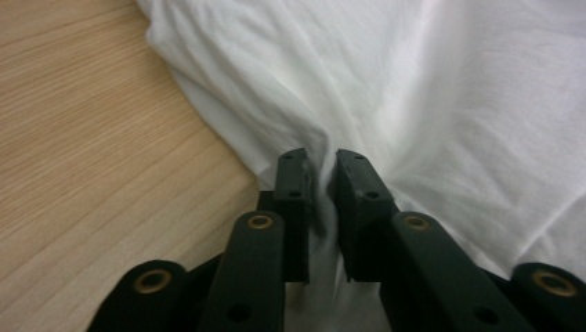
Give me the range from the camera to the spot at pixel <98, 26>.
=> Roughly 145mm.
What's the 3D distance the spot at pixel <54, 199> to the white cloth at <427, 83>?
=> The distance is about 167mm.
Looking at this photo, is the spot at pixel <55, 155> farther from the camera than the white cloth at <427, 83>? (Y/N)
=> N
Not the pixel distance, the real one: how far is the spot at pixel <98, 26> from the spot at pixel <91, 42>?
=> Looks like 11mm.
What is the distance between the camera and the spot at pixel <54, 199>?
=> I'd say 105mm.
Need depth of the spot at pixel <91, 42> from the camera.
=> Around 140mm.
